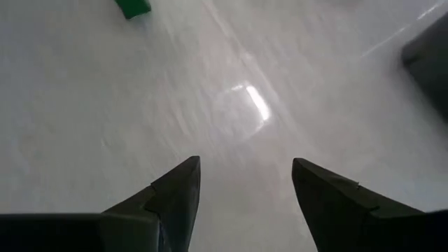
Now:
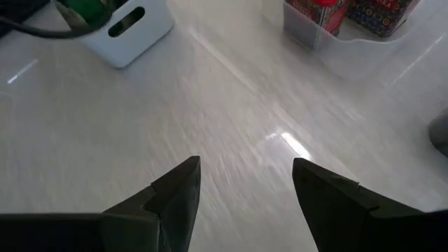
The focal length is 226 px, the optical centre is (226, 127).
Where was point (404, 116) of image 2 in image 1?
[387, 32]
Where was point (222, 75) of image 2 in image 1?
out of view
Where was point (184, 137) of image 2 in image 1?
[161, 15]
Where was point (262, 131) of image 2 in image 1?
[248, 23]
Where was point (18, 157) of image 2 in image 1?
out of view
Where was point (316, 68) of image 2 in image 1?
out of view
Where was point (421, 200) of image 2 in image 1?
[380, 108]
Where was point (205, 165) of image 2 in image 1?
[181, 48]
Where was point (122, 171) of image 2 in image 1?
[81, 42]
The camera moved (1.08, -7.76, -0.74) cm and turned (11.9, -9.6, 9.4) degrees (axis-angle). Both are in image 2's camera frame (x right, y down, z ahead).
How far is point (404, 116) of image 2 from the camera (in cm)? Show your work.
Match in image 1: (387, 32)
Lens distortion: small
Corrected for the turn = (387, 32) rotated by (-11.9, 9.6, -9.4) degrees = (419, 46)
Parallax in y = 46 − 116 = -70 px
Pixels from centre = 46 − 127 = -81 px
Depth = (focal length × move down − pixels from centre × move ahead) / parallax = (226 × (-7.76) − (-81) × (-0.74)) / (-70) = (-1753.76 − 59.94) / (-70) = -1813.7 / (-70) = 25.9 cm
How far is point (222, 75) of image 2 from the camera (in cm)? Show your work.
Match in image 1: out of view, so can't triangulate
Depth by eye ≈ 32.6 cm
